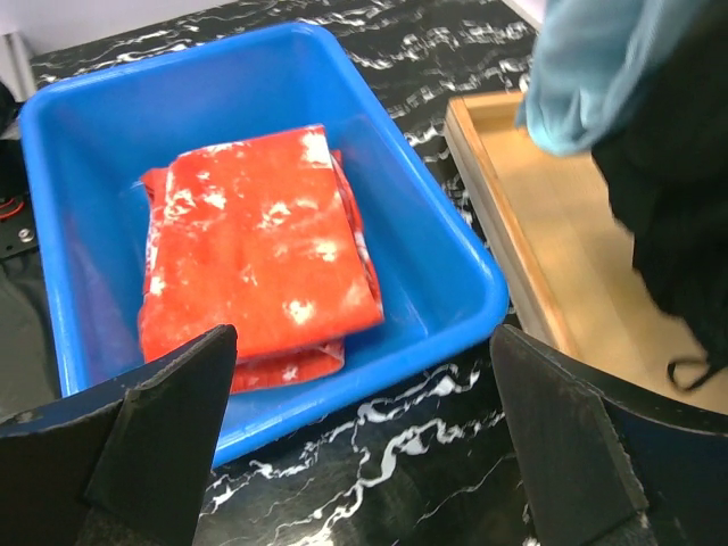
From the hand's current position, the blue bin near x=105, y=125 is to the left.
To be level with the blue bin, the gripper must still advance 0.332 meters.
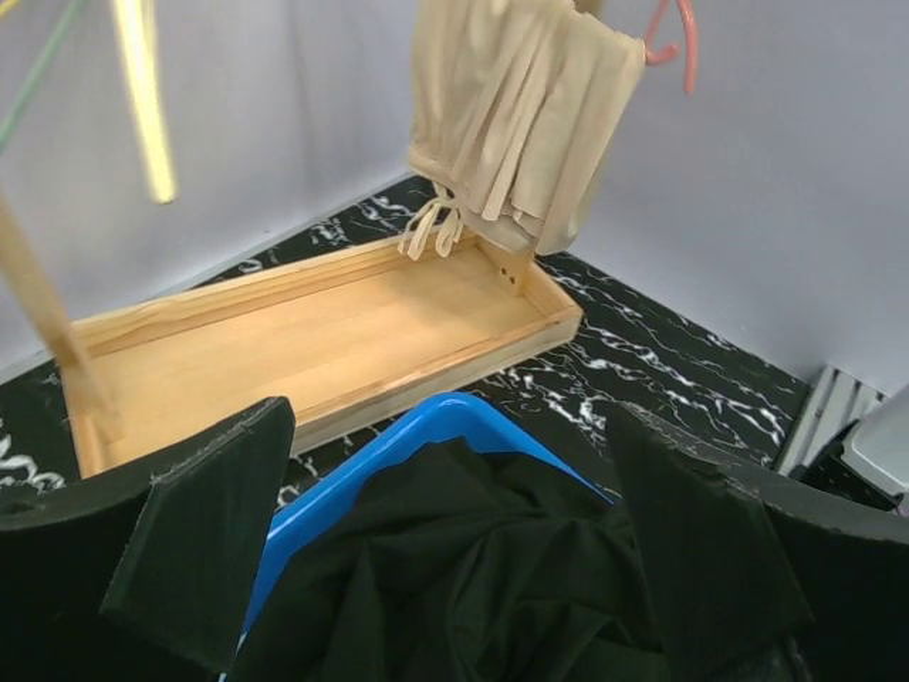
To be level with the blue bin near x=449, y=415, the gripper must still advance 0.195 meters.
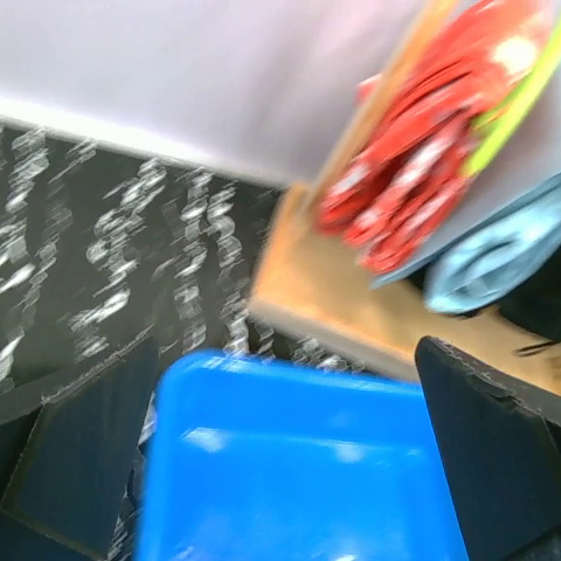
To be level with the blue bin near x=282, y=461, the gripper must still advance 0.097 meters.
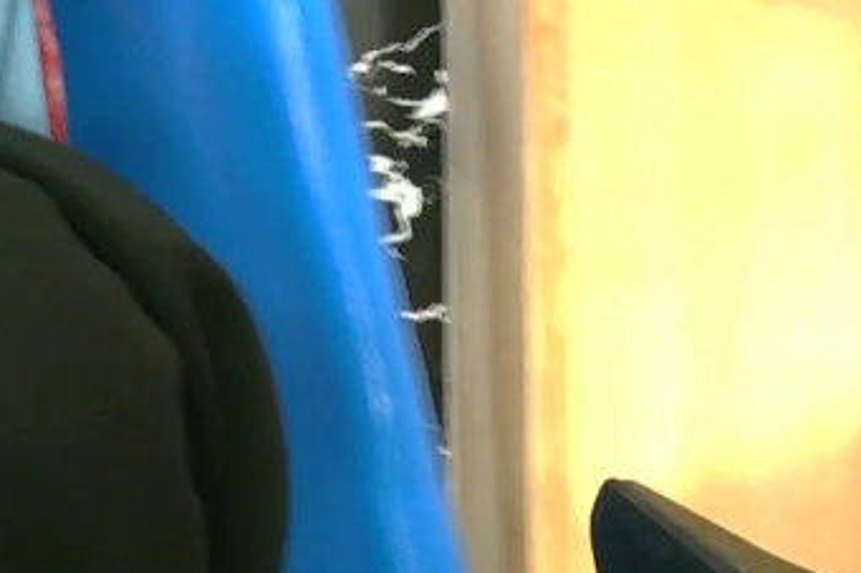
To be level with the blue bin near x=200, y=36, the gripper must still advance 0.120 meters.
